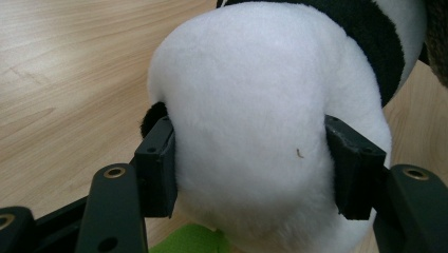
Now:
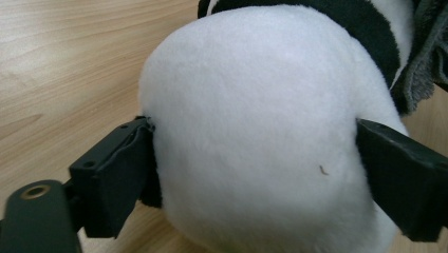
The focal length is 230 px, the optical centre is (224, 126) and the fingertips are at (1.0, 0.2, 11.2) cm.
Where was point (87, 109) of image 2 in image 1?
[94, 102]
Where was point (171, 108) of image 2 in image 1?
[169, 88]
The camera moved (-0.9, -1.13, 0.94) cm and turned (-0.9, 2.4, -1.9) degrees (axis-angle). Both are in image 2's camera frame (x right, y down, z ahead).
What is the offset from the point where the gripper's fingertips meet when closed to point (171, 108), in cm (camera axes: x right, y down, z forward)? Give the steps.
In image 1: (169, 88)
Lens distortion: small
Without the rotation = (169, 88) rotated by (0.9, -2.4, 1.9) degrees = (160, 82)
Shift in y = 82 − 108 = -26 px
Pixels from centre = 82 − 126 = -44 px
Depth = (focal length × move down − pixels from centre × move ahead) / shift = (230 × (-1.13) − (-44) × 0.94) / (-26) = (-259.9 − (-41.36)) / (-26) = -218.54 / (-26) = 8.4 cm
Right of the camera = (x − centre x) × depth / focal length = (171 − 224) × 8.4 / 230 = -1.9 cm
Down from the camera = (y − centre y) × depth / focal length = (108 − 126) × 8.4 / 230 = -0.7 cm
Offset = (right, down, depth) − fingertips = (-1.9, -0.7, 8.4) − (1.0, 0.2, 11.2) = (-2.9, -0.9, -2.8) cm
Between the fingers? maybe
